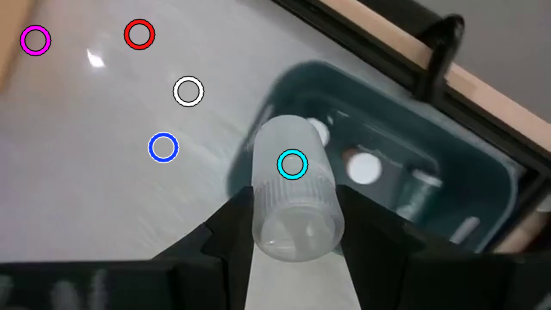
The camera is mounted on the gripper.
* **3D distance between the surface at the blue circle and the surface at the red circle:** 13.2 cm.
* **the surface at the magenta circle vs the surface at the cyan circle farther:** The surface at the magenta circle.
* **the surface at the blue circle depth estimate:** 33.2 cm.
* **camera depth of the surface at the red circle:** 31.7 cm.
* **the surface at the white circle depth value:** 31.7 cm.
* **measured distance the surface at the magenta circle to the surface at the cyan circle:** 39.4 cm.
